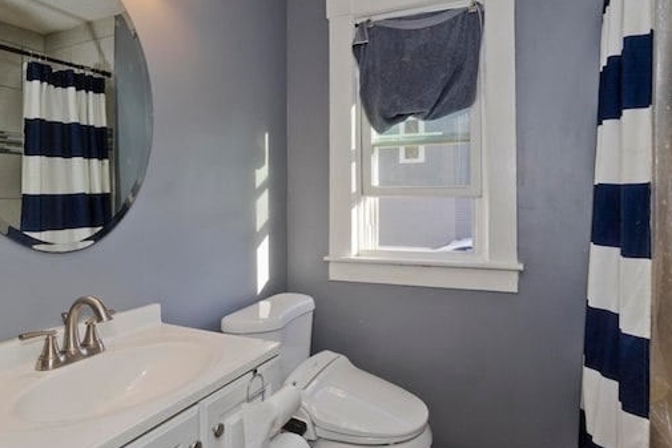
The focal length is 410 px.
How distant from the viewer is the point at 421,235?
6.37 feet

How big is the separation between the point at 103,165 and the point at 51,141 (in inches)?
6.0

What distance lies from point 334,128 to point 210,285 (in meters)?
0.92

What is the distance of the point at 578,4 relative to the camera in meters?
1.60

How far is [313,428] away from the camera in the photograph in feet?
4.49

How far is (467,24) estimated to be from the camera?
1.76 m

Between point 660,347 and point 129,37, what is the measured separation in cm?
187

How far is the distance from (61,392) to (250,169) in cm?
110

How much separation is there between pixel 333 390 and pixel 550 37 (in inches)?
61.6

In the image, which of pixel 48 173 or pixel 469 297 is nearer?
pixel 48 173

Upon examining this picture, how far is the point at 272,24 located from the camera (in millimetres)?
1946

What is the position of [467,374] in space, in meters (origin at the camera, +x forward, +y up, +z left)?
(1.74, -0.64, -0.56)

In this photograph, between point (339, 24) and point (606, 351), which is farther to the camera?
point (339, 24)

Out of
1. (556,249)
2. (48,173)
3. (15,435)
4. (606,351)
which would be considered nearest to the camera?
(15,435)

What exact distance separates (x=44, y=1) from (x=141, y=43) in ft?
0.90

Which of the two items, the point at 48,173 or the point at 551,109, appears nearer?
the point at 48,173

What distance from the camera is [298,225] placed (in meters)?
2.04

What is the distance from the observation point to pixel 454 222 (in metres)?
1.88

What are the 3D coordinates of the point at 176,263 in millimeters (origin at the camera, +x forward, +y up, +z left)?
(1381, -136, 539)

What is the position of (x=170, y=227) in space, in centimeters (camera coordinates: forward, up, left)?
(136, -1, 55)

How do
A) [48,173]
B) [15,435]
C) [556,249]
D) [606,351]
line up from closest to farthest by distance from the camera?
[15,435], [48,173], [606,351], [556,249]

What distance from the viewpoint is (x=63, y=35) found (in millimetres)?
1064

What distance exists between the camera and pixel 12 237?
930 mm
